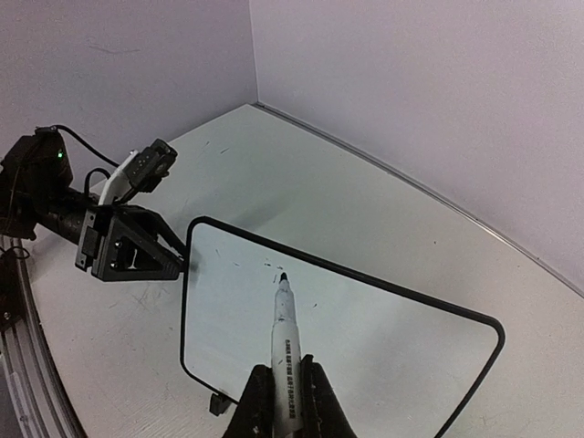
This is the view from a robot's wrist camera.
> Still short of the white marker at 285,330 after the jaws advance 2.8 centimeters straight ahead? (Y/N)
N
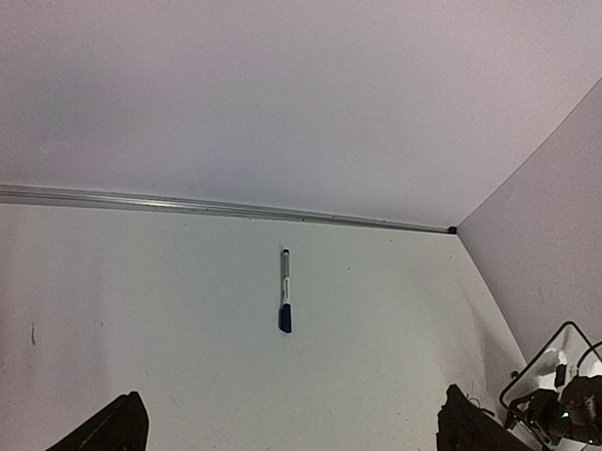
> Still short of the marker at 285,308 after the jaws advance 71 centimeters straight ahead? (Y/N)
N
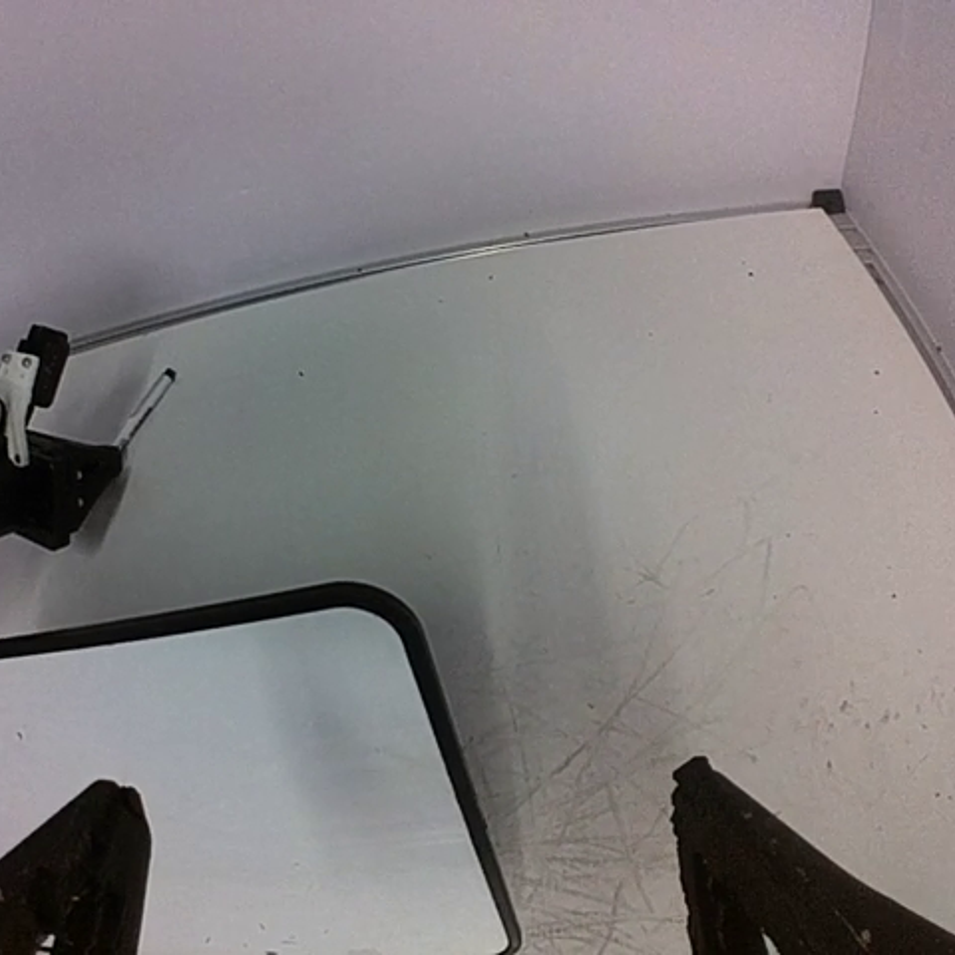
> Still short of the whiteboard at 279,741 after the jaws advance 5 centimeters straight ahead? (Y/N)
Y
